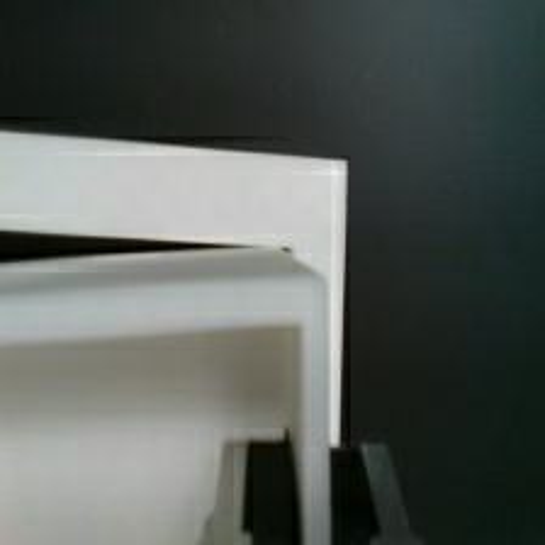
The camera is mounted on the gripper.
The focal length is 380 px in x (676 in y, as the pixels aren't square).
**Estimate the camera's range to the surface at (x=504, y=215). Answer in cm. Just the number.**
18.9

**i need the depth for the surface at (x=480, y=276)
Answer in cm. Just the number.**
18.9

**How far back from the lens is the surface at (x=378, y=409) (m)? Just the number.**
0.189

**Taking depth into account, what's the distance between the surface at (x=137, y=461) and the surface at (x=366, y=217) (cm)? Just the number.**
12.4

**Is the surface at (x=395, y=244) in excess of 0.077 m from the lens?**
yep

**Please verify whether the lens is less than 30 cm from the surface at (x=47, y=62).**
yep

